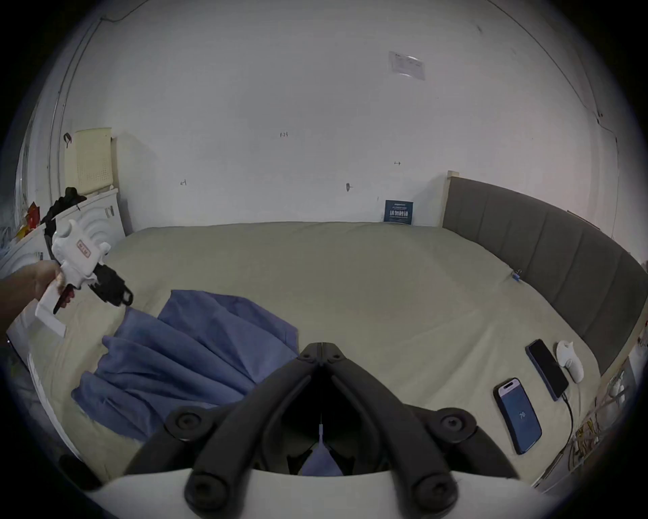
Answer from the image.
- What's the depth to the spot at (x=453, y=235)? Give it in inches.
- 31.6 in
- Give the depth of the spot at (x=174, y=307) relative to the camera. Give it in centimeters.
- 34.6 cm
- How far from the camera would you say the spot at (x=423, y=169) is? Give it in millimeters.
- 938 mm
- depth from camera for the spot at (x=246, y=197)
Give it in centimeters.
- 97.3 cm
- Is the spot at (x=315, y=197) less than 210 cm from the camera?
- yes
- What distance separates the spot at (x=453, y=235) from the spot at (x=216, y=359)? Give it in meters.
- 1.019 m
